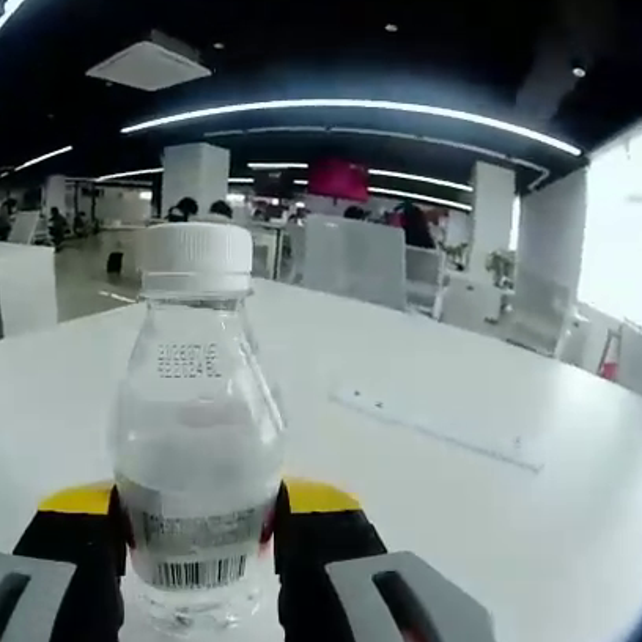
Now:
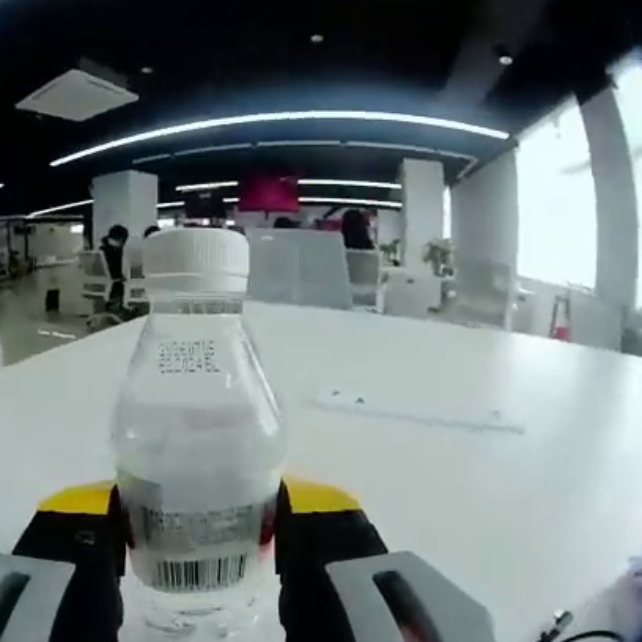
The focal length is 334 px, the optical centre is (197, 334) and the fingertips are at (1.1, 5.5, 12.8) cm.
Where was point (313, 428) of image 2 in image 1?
[331, 424]
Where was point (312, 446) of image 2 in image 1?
[328, 441]
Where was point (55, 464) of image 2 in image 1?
[84, 429]
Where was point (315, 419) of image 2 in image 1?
[333, 414]
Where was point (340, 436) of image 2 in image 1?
[350, 438]
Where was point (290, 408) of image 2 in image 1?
[310, 400]
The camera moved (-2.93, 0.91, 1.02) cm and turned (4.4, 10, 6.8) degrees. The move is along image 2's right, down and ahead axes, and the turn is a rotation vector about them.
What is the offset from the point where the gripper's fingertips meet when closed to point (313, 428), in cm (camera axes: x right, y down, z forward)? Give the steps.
In image 1: (331, 424)
Lens distortion: large, but it mostly cancels out here
Corrected for the turn = (331, 424) rotated by (-4.4, -10, -6.8) degrees = (280, 434)
Shift in x = 280 - 313 = -33 px
Pixels from centre = 280 - 197 = 83 px
Depth = (focal length · move right - pixels from centre · move ahead) / shift = (334 · (-2.93) - 83 · 1.02) / (-33) = (-978.62 - 84.66) / (-33) = -1063.28 / (-33) = 32.2 cm
Right of the camera ≈ 12.0 cm
Down from the camera ≈ 9.7 cm
From the fingertips = (right, down, depth) - fingertips = (12.0, 9.7, 32.2) - (1.1, 5.5, 12.8) = (10.9, 4.2, 19.4) cm
Would the fingertips close on that exact spot? no
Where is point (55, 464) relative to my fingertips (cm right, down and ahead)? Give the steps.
In image 1: (84, 429)
Lens distortion: too large to triangulate
Depth by eye ≈ 26.5 cm
Right of the camera ≈ -12.8 cm
Down from the camera ≈ 11.8 cm
From the fingertips = (right, down, depth) - fingertips = (-12.8, 11.8, 26.5) - (1.1, 5.5, 12.8) = (-13.9, 6.3, 13.7) cm
Would the fingertips close on that exact spot? no
